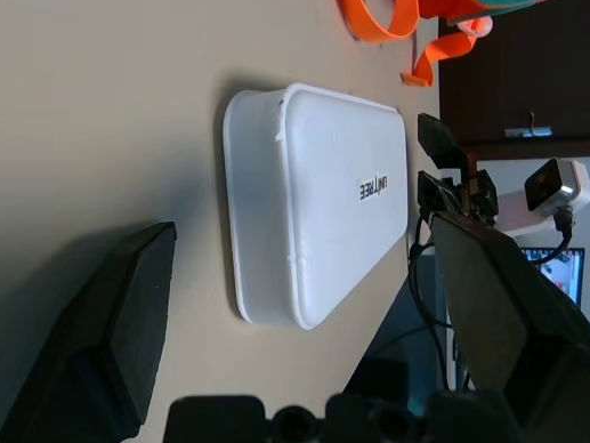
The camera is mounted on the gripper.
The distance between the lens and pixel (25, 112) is 9.7 centimeters.
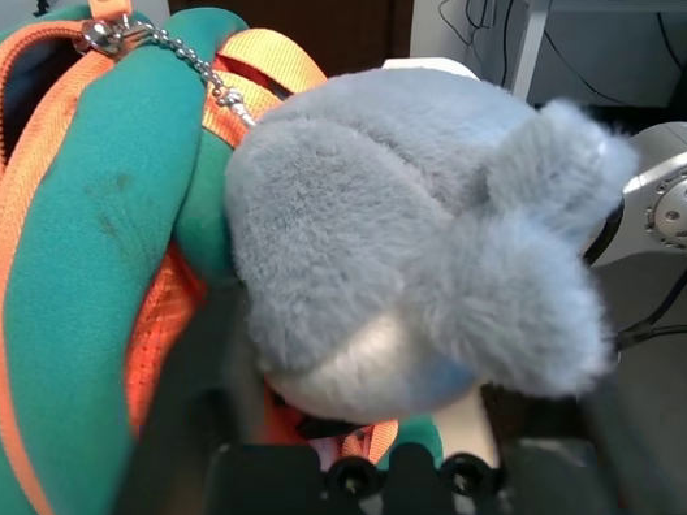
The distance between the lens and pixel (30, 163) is 10.1 centimeters.
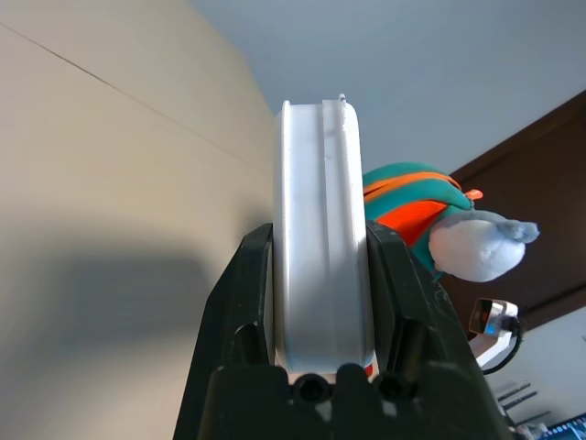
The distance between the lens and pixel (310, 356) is 10.2 centimeters.
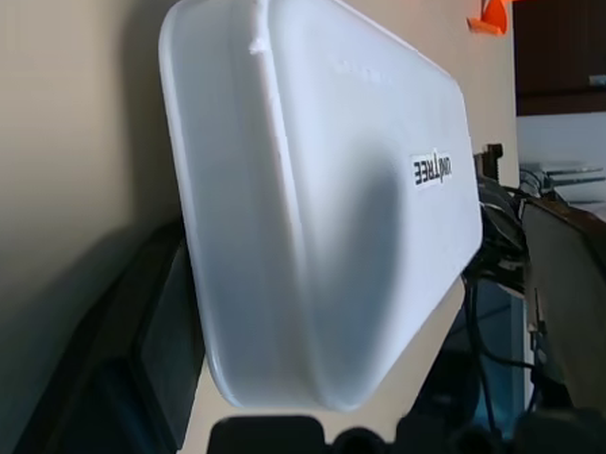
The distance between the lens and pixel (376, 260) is 12.2 centimeters.
